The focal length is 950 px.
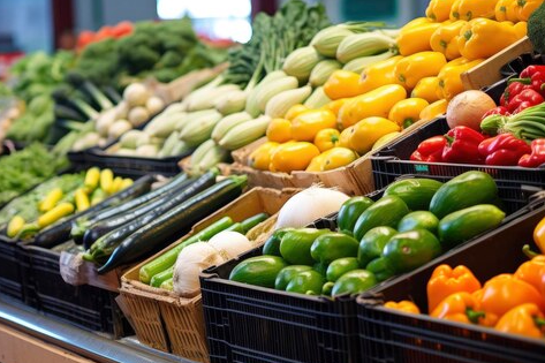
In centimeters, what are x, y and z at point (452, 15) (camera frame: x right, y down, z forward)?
(66, -61, 351)

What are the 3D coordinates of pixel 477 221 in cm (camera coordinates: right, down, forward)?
(47, 9, 220)

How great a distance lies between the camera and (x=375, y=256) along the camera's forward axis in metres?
2.24

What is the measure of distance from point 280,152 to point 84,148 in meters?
2.01

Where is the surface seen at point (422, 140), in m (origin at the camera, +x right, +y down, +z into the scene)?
(0.48, -0.13, 3.03)

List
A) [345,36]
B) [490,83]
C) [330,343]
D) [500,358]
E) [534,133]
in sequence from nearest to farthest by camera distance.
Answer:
[500,358], [330,343], [534,133], [490,83], [345,36]

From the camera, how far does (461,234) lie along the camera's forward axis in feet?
7.26

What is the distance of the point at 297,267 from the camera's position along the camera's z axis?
7.73 feet

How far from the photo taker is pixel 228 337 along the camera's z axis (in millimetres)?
2480

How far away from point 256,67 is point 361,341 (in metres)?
2.74

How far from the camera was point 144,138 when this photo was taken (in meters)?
4.72

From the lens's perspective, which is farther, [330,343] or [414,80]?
[414,80]

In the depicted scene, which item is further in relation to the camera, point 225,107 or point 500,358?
point 225,107

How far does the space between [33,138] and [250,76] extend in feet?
6.08

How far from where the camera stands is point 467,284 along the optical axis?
6.67 feet

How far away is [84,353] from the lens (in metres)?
3.09

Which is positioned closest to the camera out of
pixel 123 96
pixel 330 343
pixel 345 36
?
pixel 330 343

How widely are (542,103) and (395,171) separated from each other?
463 millimetres

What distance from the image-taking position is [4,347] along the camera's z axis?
3.57 m

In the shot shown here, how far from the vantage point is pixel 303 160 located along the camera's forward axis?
11.2 feet

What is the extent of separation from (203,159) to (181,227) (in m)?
0.80

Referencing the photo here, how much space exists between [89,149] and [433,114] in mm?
2158

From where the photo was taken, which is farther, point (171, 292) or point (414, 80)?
point (414, 80)
